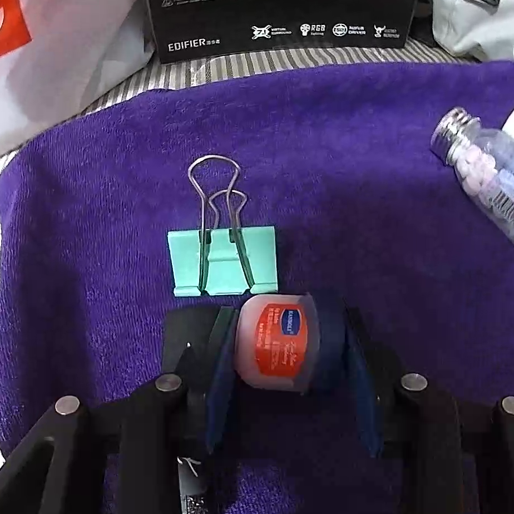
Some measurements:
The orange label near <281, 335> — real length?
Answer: about 2.4 centimetres
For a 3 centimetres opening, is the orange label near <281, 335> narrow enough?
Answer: yes
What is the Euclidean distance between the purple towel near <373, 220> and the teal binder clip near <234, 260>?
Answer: about 6.7 centimetres
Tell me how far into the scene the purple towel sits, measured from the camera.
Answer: about 15.5 centimetres
